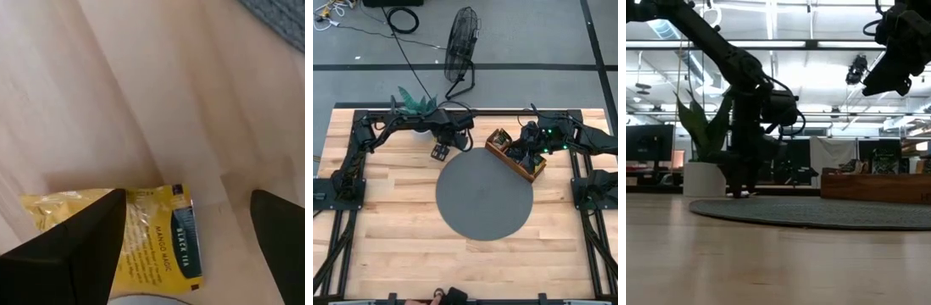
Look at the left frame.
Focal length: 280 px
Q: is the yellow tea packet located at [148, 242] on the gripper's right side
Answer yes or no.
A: no
